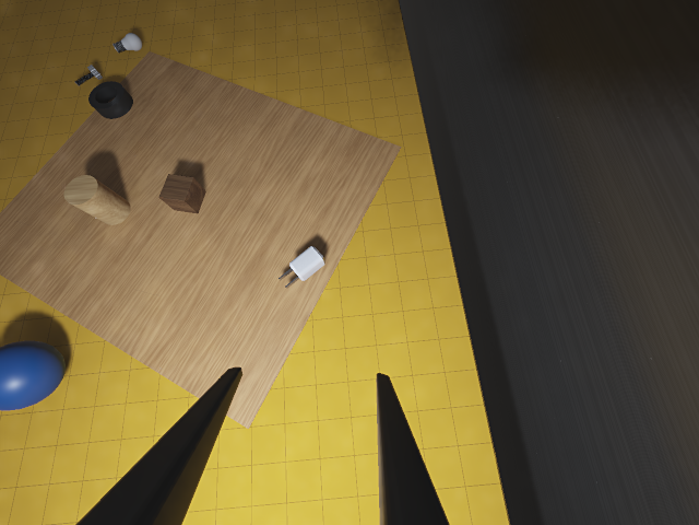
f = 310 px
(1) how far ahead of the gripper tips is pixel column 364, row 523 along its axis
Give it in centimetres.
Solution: That'd be 7.7 centimetres.
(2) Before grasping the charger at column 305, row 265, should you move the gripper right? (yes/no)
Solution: No
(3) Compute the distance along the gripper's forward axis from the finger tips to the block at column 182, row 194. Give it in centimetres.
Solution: 28.2 centimetres ahead.
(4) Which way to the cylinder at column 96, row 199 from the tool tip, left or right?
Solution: For the cylinder at column 96, row 199, it's left.
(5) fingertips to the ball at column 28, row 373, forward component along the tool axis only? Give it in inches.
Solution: About 5.0 inches.
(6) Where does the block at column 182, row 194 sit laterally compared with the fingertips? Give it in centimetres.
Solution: 20.0 centimetres to the left to line up with the block at column 182, row 194.
